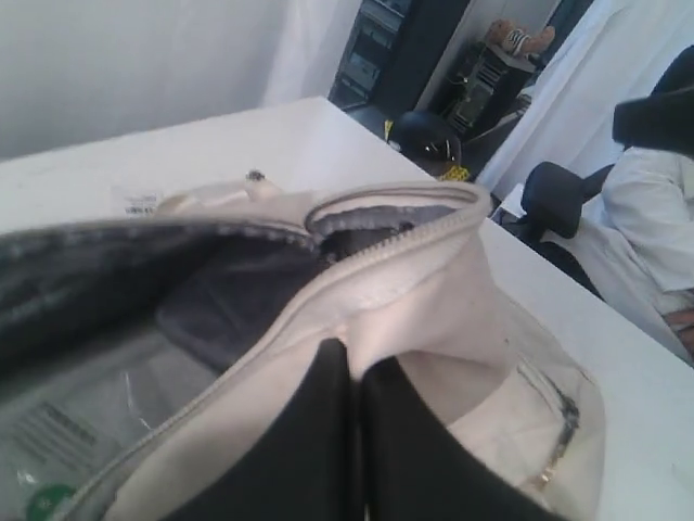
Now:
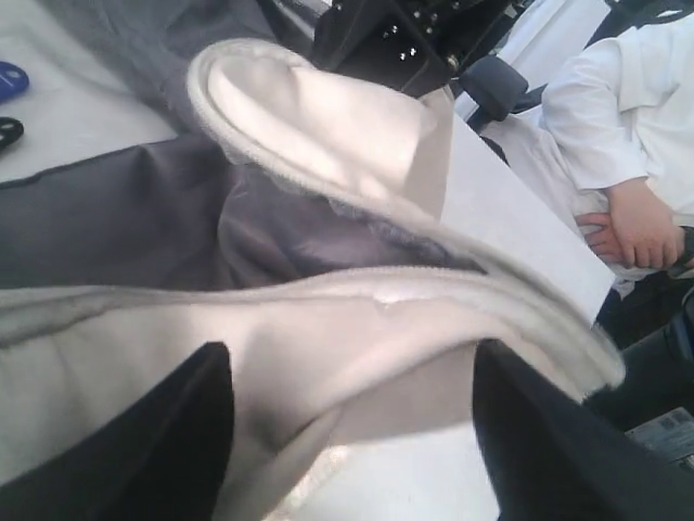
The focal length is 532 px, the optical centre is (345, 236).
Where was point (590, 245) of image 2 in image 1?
[684, 342]
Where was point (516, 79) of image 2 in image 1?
[572, 181]
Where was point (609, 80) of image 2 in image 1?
[671, 174]
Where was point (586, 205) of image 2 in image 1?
[673, 303]
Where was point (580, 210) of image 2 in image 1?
[667, 308]
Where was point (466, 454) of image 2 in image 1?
out of view
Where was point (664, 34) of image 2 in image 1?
out of view
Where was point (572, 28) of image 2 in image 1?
[598, 77]
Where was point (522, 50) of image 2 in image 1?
[550, 105]
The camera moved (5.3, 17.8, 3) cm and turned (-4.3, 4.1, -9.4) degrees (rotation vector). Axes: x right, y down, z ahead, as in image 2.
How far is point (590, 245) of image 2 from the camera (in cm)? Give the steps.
Match in image 1: (684, 342)
Lens distortion: small
With the camera's turn undone = (684, 342) rotated by (4.3, -4.1, 9.4) degrees = (611, 346)
Shift in y = 346 - 245 = 101 px
Pixels from centre = 346 - 236 = 110 px
Depth = (focal length · move down - pixels from centre · move ahead) / shift = (532 · 17.8 - 110 · 3) / 101 = (9469.6 - 330) / 101 = 9139.6 / 101 = 90.5 cm
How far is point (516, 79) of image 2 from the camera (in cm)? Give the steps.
Match in image 1: (572, 181)
Lens distortion: small
With the camera's turn undone = (572, 181) rotated by (4.3, -4.1, 9.4) degrees = (539, 177)
Shift in y = 177 - 79 = 98 px
Pixels from centre = 177 - 236 = -59 px
Depth = (focal length · move down - pixels from centre · move ahead) / shift = (532 · 17.8 - (-59) · 3) / 98 = (9469.6 - (-177)) / 98 = 9646.6 / 98 = 98.4 cm
